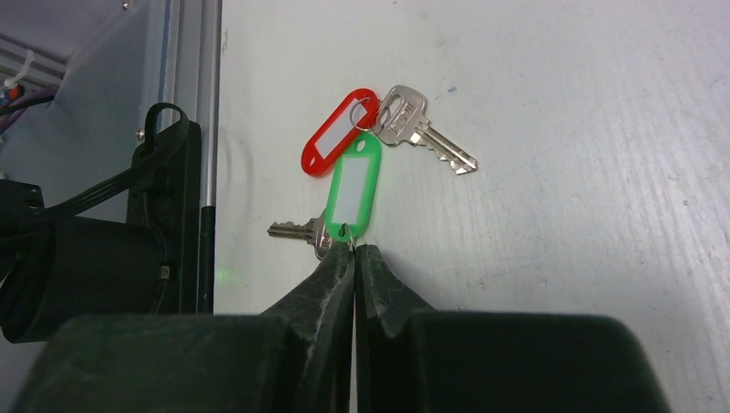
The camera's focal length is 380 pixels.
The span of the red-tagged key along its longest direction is 1.9 in.
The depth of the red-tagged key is 6.8 in.
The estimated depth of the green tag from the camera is 6.3 in.
